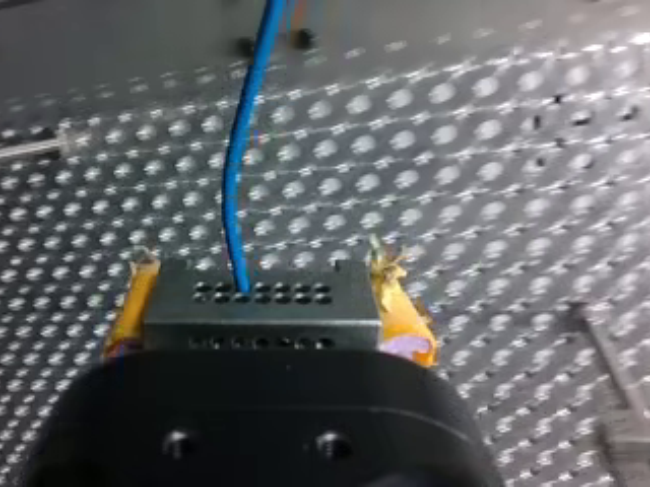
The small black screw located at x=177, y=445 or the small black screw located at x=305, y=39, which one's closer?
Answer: small black screw located at x=177, y=445
